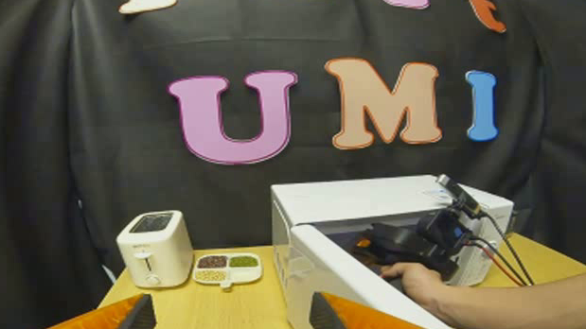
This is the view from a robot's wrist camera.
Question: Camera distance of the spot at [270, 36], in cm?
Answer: approximately 67.7 cm

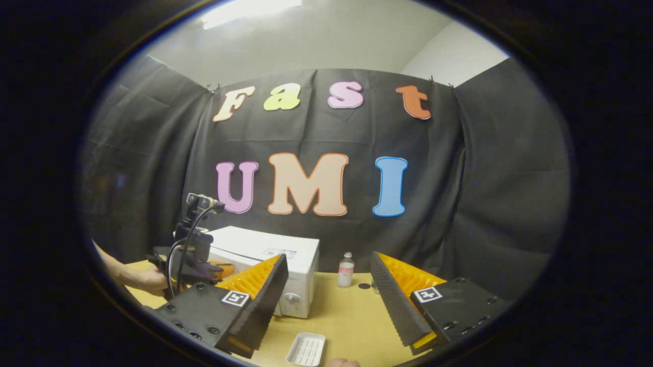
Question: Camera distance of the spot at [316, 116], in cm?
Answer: approximately 79.4 cm

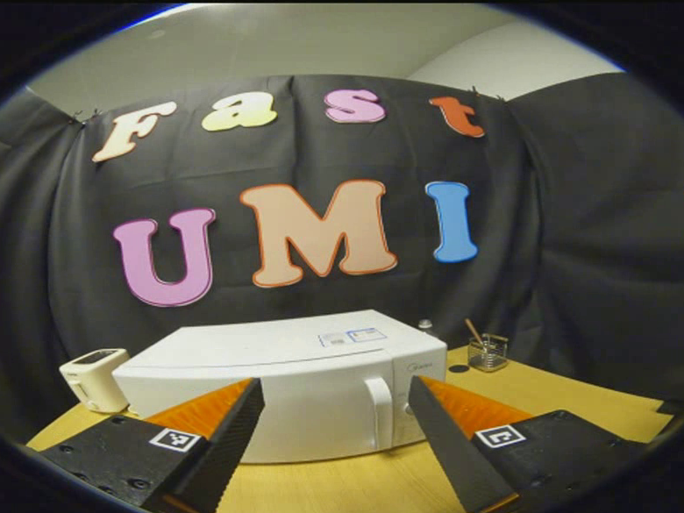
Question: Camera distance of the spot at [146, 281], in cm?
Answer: approximately 56.0 cm

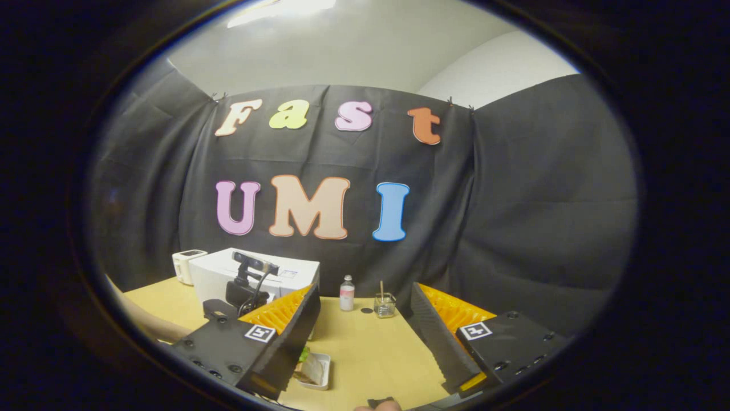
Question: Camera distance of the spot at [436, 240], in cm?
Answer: approximately 91.0 cm

